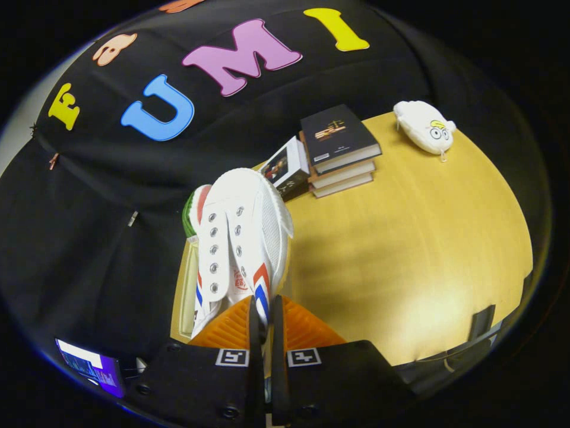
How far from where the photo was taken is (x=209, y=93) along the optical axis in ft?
1.910

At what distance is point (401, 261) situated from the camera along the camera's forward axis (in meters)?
0.322

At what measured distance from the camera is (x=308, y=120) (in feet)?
1.893

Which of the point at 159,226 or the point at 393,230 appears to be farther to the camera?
the point at 159,226

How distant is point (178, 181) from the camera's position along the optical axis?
0.921 metres

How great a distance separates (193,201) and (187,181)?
1.144 feet

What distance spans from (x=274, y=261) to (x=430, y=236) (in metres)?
0.349

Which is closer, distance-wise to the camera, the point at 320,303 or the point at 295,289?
the point at 320,303

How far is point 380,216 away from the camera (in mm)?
401

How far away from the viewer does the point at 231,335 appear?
8.0 cm

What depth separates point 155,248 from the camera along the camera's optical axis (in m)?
0.969

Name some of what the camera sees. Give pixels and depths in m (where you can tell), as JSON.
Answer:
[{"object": "lit screen", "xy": [92, 365]}, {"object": "table", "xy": [418, 255], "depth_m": 0.305}]

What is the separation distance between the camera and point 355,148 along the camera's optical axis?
387mm

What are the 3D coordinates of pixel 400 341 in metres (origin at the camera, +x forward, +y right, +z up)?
(0.224, 0.214, -0.252)

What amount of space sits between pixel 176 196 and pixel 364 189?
0.982 meters

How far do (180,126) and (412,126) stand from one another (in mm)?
860

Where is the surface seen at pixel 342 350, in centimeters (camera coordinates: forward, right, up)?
(6.0, 2.6, -6.5)

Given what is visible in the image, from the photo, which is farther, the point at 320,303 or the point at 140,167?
the point at 140,167
